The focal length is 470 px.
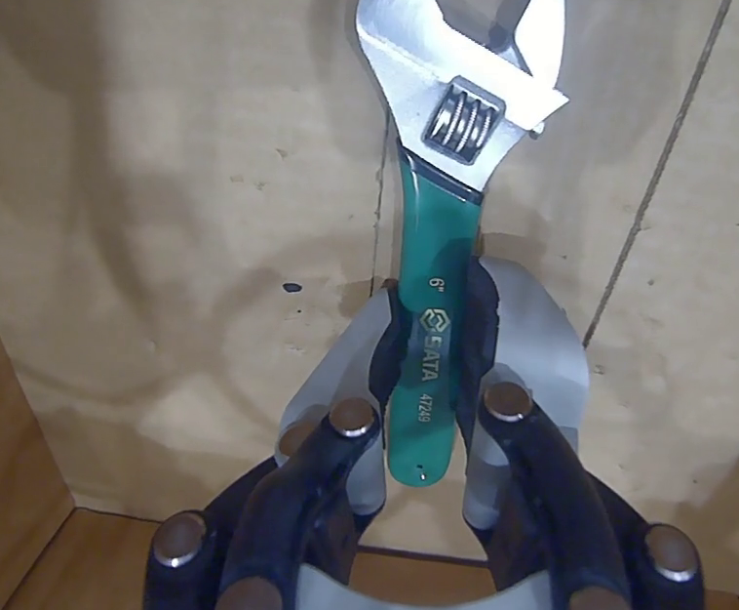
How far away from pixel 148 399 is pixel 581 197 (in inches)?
5.73

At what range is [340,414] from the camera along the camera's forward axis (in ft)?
0.288

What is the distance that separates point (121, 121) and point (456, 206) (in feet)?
0.261

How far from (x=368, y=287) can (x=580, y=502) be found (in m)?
0.076

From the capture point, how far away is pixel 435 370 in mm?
129

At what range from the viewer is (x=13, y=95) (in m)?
0.114

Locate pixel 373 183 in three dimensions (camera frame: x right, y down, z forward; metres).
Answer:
(0.000, -0.029, 0.114)

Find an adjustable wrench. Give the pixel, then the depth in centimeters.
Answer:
(452, 93), 9.7 centimeters

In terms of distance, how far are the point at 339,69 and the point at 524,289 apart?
0.064m

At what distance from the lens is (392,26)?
93 mm

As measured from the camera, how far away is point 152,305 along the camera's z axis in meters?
0.141

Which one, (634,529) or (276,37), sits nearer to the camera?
(634,529)

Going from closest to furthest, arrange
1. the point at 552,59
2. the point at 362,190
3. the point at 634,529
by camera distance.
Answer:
the point at 634,529
the point at 552,59
the point at 362,190

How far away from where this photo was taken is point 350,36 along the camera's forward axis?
9.8cm

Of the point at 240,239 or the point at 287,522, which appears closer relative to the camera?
the point at 287,522

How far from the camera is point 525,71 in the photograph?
9.3 centimetres

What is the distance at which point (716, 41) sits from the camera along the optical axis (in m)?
0.083

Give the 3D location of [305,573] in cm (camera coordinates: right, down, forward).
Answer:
(-0.9, 3.7, 6.6)
